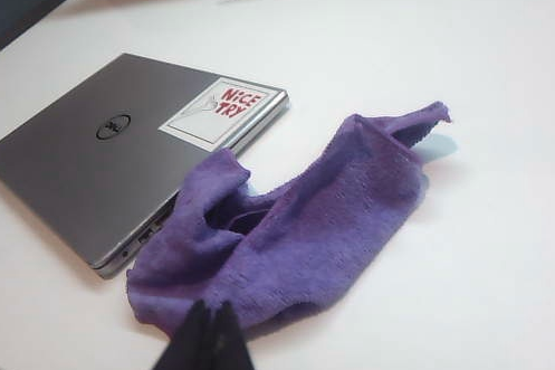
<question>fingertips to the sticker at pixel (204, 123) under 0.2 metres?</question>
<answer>No</answer>
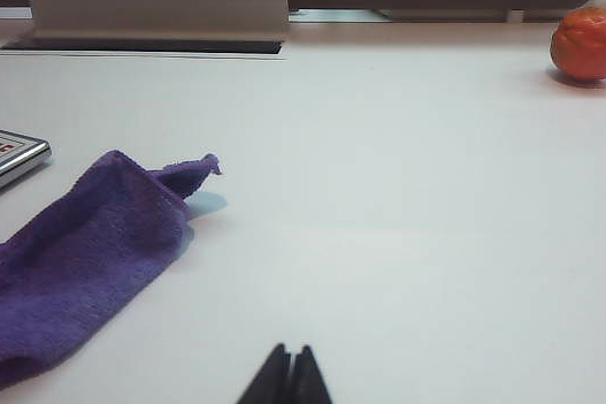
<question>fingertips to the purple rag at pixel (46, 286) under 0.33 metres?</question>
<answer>Yes</answer>
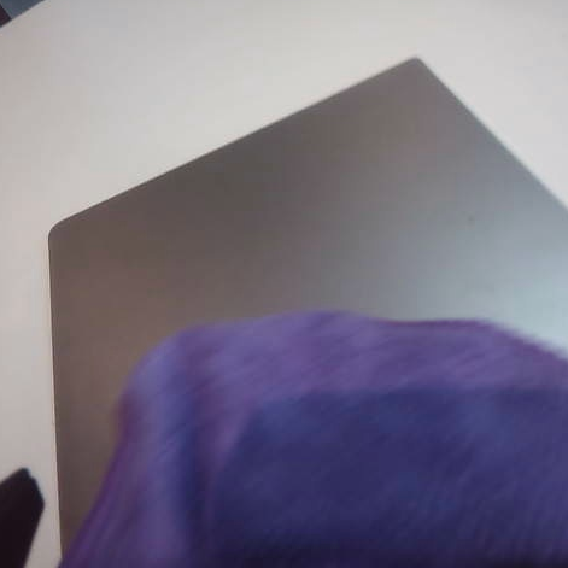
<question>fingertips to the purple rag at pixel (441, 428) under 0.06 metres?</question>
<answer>No</answer>
